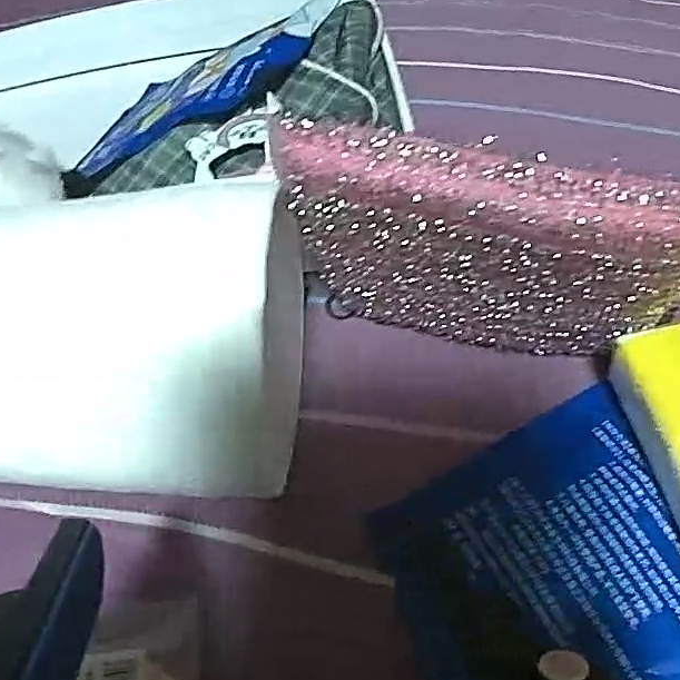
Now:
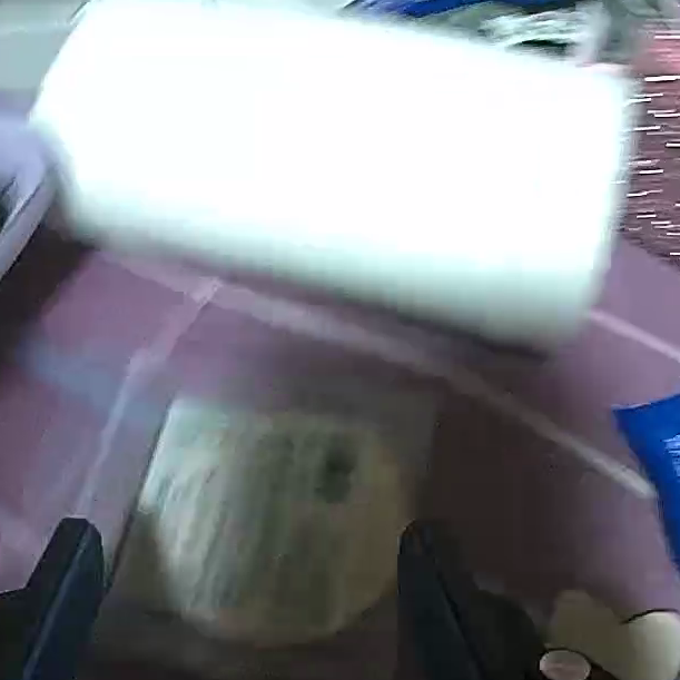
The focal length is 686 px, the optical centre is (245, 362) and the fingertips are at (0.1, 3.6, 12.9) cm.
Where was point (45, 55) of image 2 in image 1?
out of view
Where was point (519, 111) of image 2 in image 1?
[158, 259]
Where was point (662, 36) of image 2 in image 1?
[298, 128]
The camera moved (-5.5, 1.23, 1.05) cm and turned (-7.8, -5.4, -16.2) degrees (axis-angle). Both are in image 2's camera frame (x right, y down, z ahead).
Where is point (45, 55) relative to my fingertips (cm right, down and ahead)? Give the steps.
In image 1: out of view, so can't triangulate
Depth ≈ 22.7 cm
Right of the camera ≈ -7.4 cm
Down from the camera ≈ -11.3 cm
Offset = (right, down, depth) − fingertips = (-7.4, -11.3, 22.7) − (0.1, 3.6, 12.9) = (-7.5, -14.9, 9.8) cm
Would closing now pinch that exact spot? no
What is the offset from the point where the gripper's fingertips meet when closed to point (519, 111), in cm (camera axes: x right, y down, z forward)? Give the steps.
In image 1: (158, 259)
Lens distortion: too large to triangulate
Depth ≈ 12.8 cm
Right of the camera ≈ 5.7 cm
Down from the camera ≈ -5.2 cm
Offset = (right, down, depth) − fingertips = (5.7, -5.2, 12.8) − (0.1, 3.6, 12.9) = (5.6, -8.8, -0.1) cm
Would closing now pinch that exact spot? no
